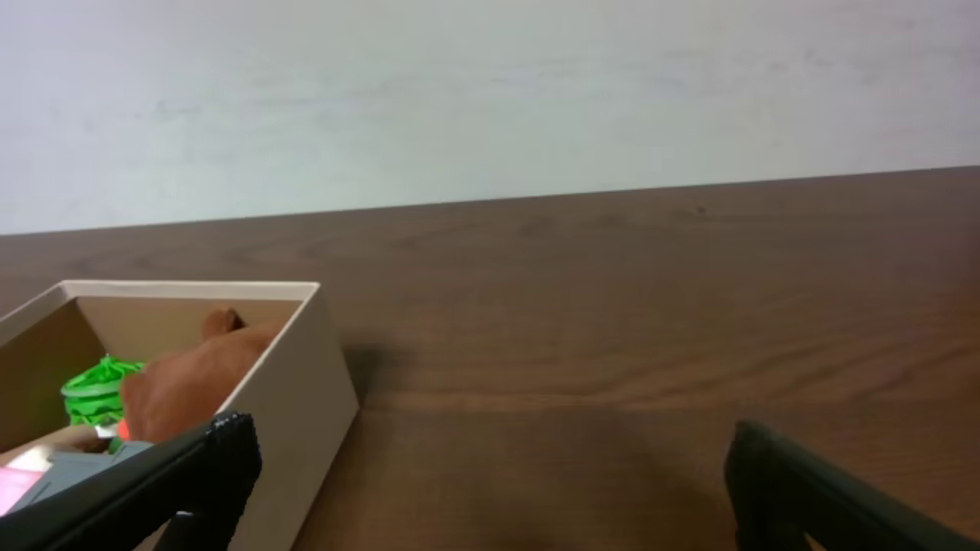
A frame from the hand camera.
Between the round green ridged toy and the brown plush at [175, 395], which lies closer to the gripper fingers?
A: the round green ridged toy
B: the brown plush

B

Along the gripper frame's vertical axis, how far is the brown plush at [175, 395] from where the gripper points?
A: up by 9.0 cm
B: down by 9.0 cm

B

